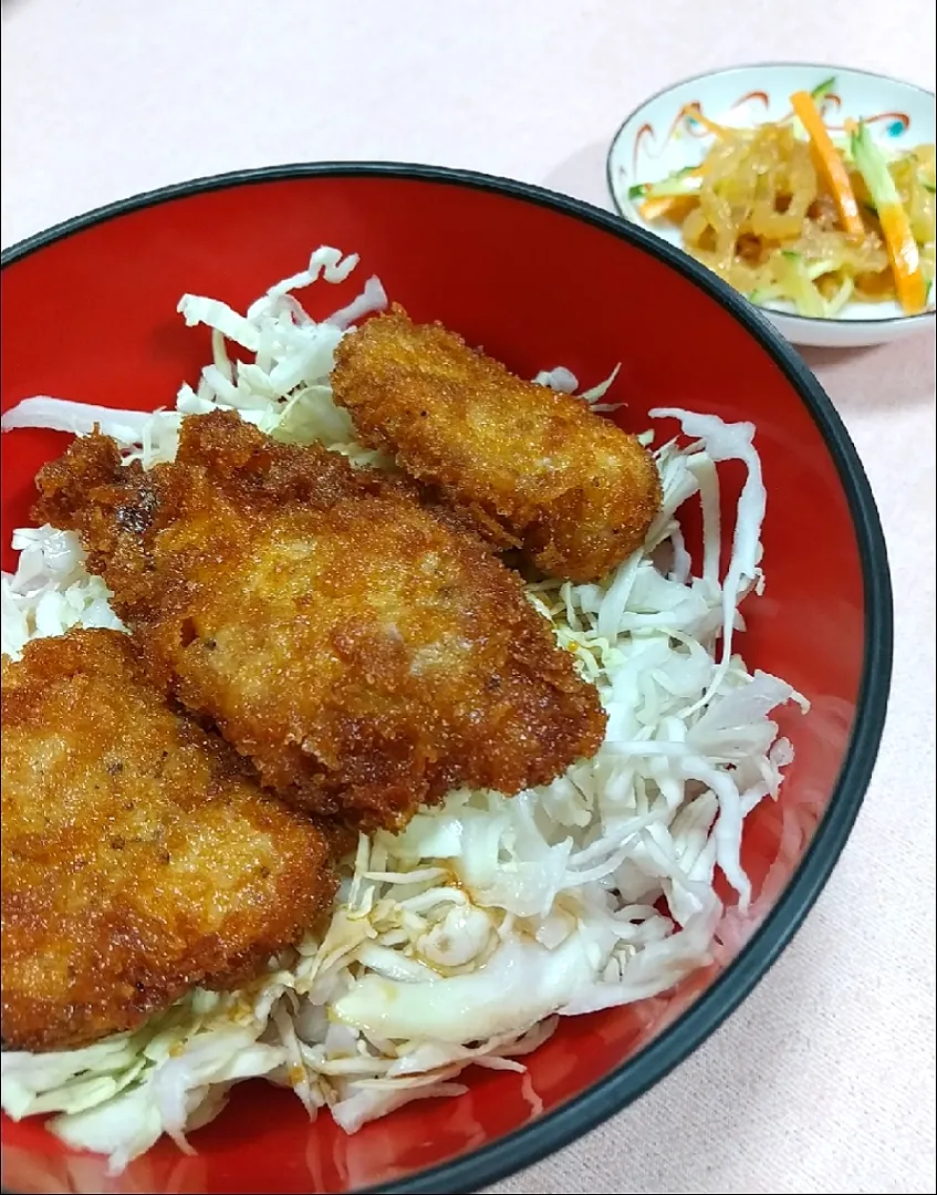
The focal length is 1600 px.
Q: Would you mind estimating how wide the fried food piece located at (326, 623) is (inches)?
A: Approximately 2.2 in.
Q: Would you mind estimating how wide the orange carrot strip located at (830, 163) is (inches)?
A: Approximately 0.2 in.
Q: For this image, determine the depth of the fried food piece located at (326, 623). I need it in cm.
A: Approximately 27.7 cm.
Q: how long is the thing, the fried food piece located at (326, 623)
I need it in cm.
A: Approximately 10.4 cm.
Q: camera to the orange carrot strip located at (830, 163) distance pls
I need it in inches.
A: Approximately 15.3 in.
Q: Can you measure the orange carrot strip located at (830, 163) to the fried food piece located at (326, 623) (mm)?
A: Approximately 194 mm.
